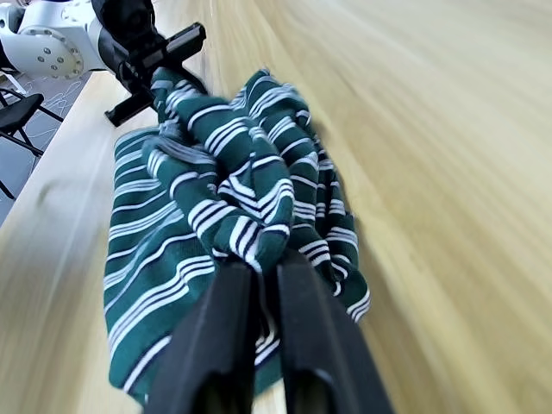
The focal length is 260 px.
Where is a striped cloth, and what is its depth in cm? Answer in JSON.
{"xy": [233, 180], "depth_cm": 13.0}
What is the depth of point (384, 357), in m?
0.117
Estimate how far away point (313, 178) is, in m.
0.145
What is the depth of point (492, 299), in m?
0.116
